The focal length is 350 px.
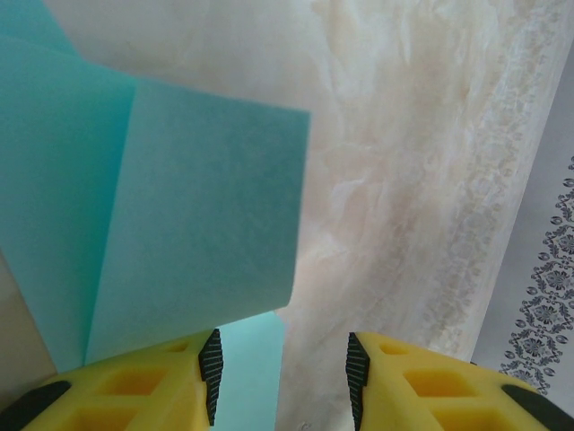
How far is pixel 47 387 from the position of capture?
2.46 inches

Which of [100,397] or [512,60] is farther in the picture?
[512,60]

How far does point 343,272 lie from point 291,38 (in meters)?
0.090

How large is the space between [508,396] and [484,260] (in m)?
0.397

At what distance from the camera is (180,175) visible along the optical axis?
7.3 centimetres

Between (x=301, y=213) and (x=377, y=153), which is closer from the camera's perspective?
(x=301, y=213)

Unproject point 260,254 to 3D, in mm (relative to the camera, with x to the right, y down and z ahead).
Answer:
(-6, 10, 97)

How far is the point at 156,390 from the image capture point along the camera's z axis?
6.2 cm

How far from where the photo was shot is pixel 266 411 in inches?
5.04

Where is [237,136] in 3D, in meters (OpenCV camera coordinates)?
(-0.010, -0.019, 0.081)

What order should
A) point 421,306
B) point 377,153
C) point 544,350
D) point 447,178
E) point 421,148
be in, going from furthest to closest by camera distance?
1. point 544,350
2. point 421,306
3. point 447,178
4. point 421,148
5. point 377,153

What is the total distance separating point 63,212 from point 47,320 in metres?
0.020

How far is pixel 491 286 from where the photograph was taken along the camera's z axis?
0.506 m

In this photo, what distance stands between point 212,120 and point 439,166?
6.37 inches

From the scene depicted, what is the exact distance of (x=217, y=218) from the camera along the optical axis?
0.270ft

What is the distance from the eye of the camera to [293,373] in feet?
0.451

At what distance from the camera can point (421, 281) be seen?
23.1cm

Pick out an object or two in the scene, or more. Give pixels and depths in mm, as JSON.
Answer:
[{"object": "teal paper", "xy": [206, 206], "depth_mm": 79}]
